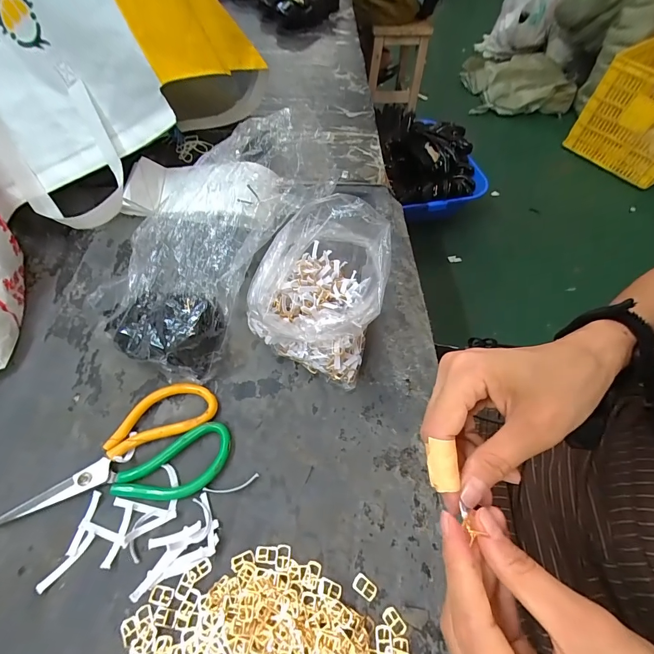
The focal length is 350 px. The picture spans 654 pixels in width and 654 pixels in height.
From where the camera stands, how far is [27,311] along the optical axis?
0.410 m

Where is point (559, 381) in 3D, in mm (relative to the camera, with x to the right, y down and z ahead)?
(126, 30, 190)

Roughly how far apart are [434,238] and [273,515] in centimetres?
135.4

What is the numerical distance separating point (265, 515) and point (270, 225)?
0.282 meters

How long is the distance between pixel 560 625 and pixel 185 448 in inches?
11.61

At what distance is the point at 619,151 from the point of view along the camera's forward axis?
1.670m

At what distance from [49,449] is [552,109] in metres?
2.474

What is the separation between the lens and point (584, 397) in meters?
0.188

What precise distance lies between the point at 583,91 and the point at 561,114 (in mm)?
126

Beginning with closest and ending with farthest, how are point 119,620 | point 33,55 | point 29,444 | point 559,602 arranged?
point 559,602, point 119,620, point 29,444, point 33,55

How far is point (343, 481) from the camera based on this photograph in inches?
12.54

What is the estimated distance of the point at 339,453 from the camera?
33.1 cm

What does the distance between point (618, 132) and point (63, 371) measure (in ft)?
7.498

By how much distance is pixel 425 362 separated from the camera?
1.236 ft

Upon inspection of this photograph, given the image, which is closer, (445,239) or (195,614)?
(195,614)

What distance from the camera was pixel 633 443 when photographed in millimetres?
296

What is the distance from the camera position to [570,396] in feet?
0.614

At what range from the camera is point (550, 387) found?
18.9 cm

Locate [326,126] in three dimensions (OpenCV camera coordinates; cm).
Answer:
(-0.1, -32.8, 57.5)

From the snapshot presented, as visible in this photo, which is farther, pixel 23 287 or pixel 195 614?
pixel 23 287

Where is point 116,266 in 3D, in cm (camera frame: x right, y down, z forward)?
(-26.3, -7.6, 43.8)

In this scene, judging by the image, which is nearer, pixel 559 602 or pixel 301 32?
pixel 559 602

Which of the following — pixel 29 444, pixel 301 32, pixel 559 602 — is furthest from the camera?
pixel 301 32
